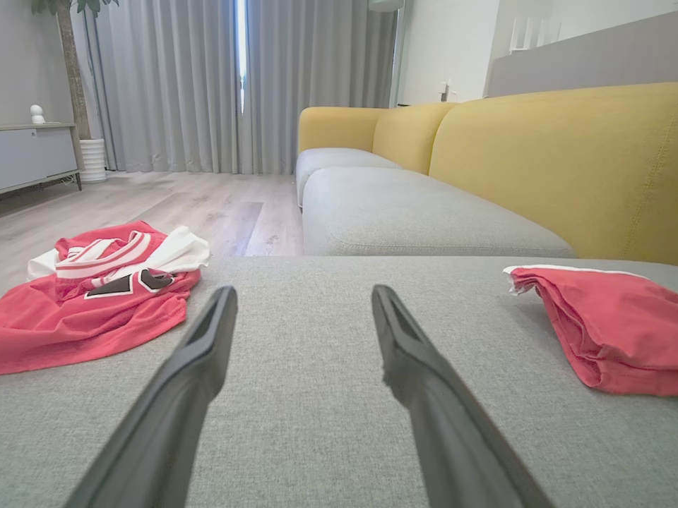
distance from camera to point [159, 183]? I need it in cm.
Somewhere near 293.8 centimetres.
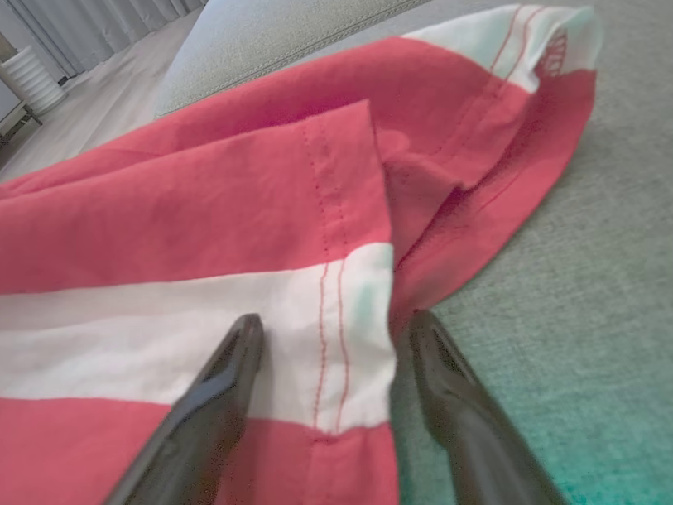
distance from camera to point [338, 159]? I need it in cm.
Somewhere near 11.5 centimetres.
